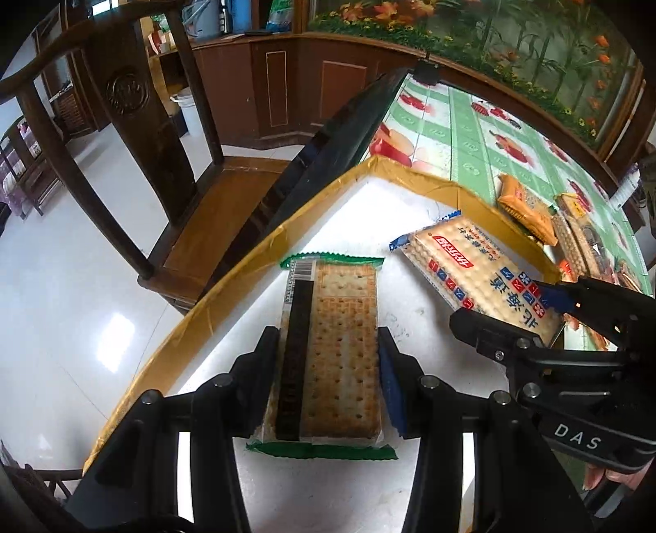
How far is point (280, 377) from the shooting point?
9.5 centimetres

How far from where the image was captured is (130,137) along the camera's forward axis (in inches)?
11.46

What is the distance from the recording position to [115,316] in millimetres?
826

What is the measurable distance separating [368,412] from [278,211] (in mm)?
159

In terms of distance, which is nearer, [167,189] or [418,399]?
[418,399]

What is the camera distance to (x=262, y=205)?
0.207 metres

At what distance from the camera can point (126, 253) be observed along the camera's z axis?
13.81 inches

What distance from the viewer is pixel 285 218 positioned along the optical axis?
18.7cm

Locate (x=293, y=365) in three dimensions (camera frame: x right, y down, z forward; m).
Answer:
(-0.013, 0.039, 0.098)

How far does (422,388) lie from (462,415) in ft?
0.057

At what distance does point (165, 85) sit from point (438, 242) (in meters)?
1.948

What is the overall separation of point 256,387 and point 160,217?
139.0 cm

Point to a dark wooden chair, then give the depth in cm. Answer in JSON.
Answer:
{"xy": [135, 135], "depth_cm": 30.1}

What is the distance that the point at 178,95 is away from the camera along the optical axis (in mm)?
1178

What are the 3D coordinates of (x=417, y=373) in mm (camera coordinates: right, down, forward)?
(33, 37, 81)

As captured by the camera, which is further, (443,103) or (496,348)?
(443,103)

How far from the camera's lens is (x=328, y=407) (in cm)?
8.8

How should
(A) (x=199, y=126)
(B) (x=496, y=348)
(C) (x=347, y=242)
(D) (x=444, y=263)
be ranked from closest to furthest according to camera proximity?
(B) (x=496, y=348), (D) (x=444, y=263), (C) (x=347, y=242), (A) (x=199, y=126)

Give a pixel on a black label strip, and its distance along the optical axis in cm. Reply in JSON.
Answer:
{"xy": [297, 355], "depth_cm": 10.1}
